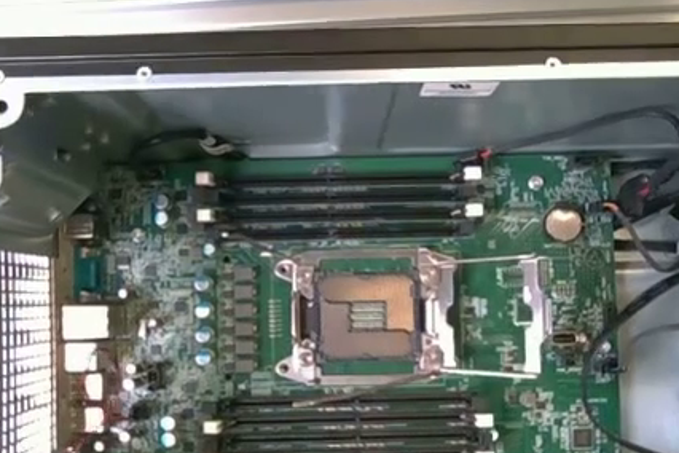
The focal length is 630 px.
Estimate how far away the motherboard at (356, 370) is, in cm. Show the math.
Physical size ≈ 28.2 cm
Edge pixels: (76, 392), (582, 353)
Size in pixels = √((582 - 76)² + (392 - 353)²) = 508 px
Distance = focal length × physical size / size in pixels = 630 × 28.2 / 508 = 35.0 cm
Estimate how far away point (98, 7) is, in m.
0.383
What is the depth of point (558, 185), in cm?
36.0
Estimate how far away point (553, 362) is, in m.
0.357
